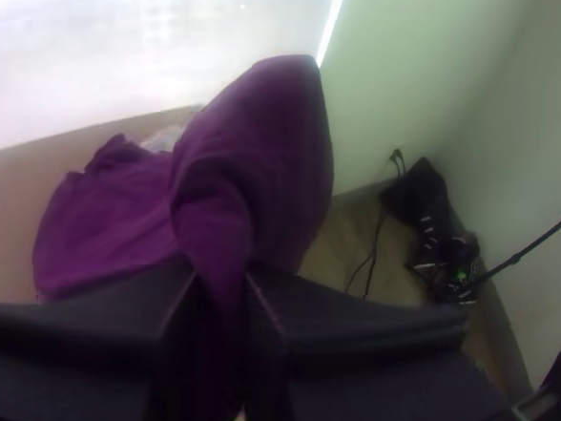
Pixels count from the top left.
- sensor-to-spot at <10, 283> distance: 28.5 cm
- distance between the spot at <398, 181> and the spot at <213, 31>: 126.0 cm
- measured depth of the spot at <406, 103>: 100.3 cm
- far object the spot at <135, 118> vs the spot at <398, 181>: the spot at <398, 181>
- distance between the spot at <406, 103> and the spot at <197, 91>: 70.3 cm
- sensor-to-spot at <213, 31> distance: 55.1 cm
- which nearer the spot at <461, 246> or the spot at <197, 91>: the spot at <197, 91>
